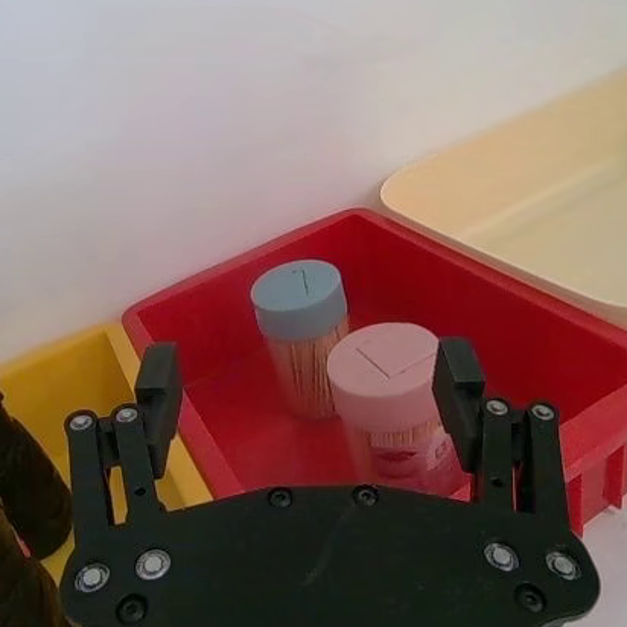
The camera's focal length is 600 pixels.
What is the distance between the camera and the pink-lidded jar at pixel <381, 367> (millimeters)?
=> Around 251 mm
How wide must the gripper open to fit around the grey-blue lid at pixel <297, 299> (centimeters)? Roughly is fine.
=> Around 5 cm
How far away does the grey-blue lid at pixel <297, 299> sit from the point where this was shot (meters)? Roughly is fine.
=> Around 0.31 m
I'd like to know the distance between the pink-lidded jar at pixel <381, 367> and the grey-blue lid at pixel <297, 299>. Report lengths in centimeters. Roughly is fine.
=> Around 8 cm
